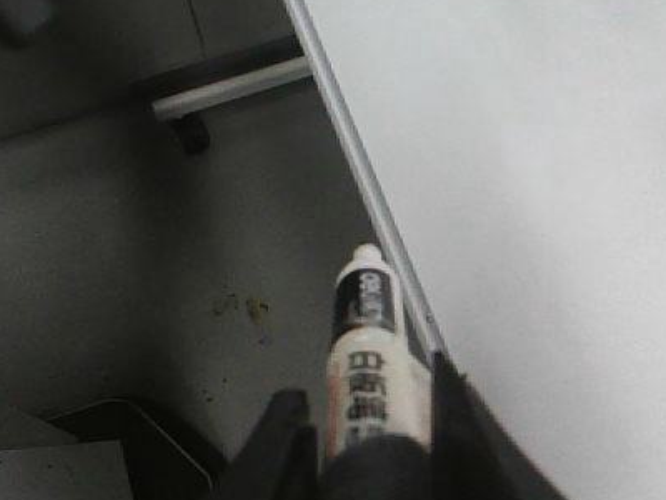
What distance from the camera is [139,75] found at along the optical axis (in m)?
1.239

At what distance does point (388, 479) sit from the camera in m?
0.090

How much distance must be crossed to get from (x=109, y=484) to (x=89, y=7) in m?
0.614

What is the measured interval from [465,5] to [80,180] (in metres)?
0.988

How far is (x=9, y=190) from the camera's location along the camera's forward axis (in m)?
1.306

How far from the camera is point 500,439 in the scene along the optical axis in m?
0.094

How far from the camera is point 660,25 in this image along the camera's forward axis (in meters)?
0.340

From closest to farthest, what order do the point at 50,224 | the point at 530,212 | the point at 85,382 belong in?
the point at 530,212, the point at 85,382, the point at 50,224

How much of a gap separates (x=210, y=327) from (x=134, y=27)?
0.437 m

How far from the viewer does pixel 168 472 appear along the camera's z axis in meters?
0.987

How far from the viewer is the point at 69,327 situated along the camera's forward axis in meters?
1.222

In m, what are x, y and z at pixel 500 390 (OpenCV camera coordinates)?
(0.089, 0.075, 0.438)

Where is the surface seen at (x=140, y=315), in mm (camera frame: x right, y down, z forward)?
(-282, 96, 1221)

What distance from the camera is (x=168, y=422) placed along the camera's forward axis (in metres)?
1.164

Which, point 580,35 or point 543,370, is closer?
point 580,35

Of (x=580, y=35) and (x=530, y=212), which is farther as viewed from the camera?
(x=530, y=212)

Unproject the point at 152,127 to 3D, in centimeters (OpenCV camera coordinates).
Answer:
(-29.1, -19.7, 132.9)

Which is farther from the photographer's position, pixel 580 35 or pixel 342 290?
pixel 580 35

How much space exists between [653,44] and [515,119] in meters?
0.085

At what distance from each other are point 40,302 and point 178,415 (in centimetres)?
27.5

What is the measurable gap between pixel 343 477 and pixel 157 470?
93.6 cm

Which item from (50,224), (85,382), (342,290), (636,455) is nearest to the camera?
(342,290)

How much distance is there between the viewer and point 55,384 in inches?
47.04
